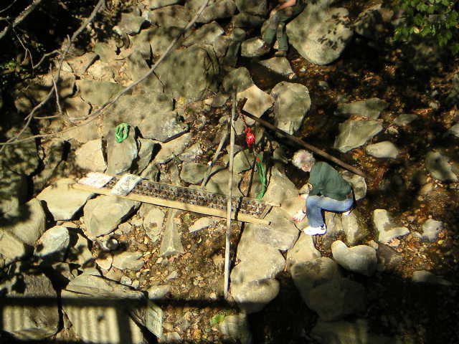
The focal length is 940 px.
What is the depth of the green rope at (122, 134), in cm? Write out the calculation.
Edges: (120, 123), (120, 142)
Real size: about 23.8 cm
Size in pixels = 142 - 123 = 19 px
Distance from the camera = focal length * real size / size in pixels = 940 * 23.8 / 19 = 1177.5 cm
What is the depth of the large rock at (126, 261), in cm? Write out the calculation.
Edges: (112, 261), (144, 261)
Real size: about 36.9 cm
Size in pixels = 144 - 112 = 32 px
Distance from the camera = focal length * real size / size in pixels = 940 * 36.9 / 32 = 1083.9 cm
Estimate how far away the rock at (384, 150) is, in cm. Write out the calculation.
Edges: (365, 149), (399, 149)
Real size: about 41.0 cm
Size in pixels = 399 - 365 = 34 px
Distance from the camera = focal length * real size / size in pixels = 940 * 41.0 / 34 = 1133.5 cm
